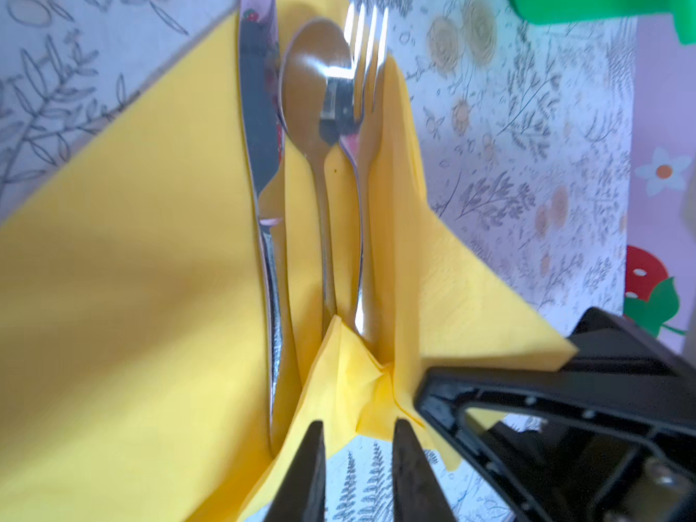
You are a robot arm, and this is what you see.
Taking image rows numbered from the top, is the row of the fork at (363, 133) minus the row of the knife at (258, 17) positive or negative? positive
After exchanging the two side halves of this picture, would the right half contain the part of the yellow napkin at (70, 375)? yes
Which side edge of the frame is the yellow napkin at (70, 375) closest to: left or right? left
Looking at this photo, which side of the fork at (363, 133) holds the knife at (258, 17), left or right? left
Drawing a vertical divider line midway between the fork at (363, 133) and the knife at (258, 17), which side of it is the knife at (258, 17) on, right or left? left
